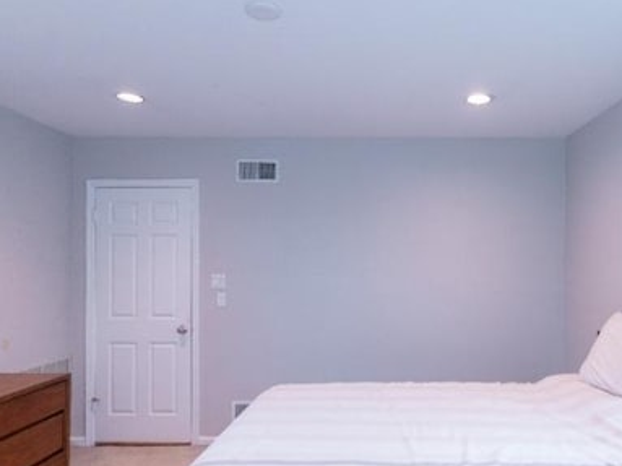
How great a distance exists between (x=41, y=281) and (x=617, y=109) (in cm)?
401

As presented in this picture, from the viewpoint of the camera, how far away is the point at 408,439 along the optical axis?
1.69 meters

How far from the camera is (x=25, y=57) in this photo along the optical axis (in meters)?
2.48

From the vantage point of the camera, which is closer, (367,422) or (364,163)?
(367,422)

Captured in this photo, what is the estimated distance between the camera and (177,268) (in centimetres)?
374

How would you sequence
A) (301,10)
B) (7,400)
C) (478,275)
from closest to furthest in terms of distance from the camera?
1. (301,10)
2. (7,400)
3. (478,275)

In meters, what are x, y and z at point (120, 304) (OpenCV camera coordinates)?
(-1.43, 0.56, 3.79)

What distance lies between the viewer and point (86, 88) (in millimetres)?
2847

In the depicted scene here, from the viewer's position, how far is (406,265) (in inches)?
137

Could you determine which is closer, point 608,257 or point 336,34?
point 336,34

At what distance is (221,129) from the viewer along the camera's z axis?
3532 mm

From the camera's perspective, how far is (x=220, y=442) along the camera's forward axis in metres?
1.79

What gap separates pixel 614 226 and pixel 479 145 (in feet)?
3.93

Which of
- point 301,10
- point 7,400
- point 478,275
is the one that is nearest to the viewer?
point 301,10

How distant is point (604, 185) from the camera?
2.74 m

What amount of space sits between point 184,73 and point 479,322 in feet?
8.46

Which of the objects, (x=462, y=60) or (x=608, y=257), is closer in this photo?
(x=462, y=60)

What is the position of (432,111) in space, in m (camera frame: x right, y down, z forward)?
(0.79, -0.78, 2.92)

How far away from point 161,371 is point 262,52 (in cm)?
256

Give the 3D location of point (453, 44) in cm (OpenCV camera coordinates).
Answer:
(65, -84, 205)

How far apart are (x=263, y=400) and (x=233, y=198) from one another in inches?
71.0

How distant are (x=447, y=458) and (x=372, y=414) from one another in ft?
1.76

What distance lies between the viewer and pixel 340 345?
3.52 meters
